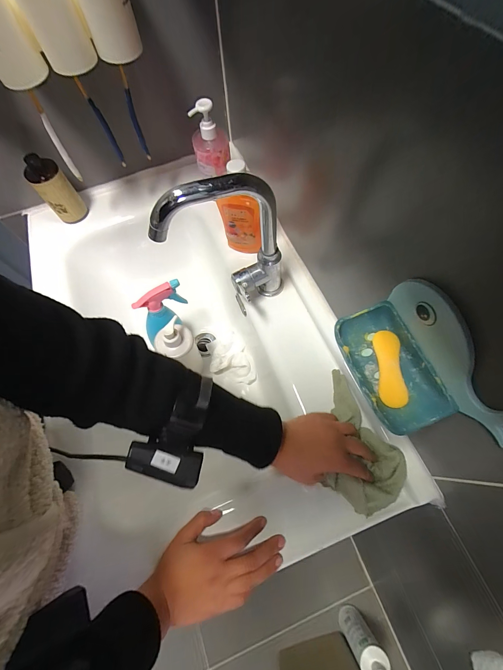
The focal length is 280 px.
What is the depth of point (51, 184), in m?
0.547
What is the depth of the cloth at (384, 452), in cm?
40.1
